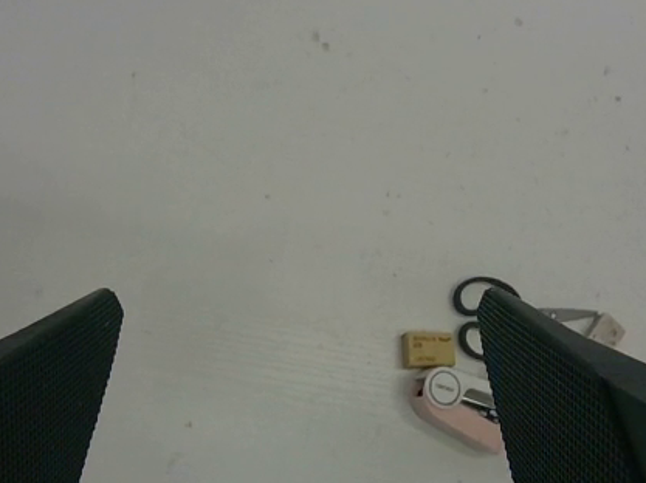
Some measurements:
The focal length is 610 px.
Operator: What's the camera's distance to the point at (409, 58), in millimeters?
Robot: 474 millimeters.
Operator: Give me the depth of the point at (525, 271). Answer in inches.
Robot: About 17.4 inches from the camera.
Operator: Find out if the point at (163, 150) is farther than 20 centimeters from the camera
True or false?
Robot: True.
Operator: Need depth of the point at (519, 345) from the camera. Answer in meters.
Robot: I'd say 0.121 meters.
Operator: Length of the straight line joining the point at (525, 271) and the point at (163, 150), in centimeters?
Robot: Roughly 27.1 centimeters in a straight line.
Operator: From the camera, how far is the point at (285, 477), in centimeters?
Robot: I'd say 36.0 centimeters.
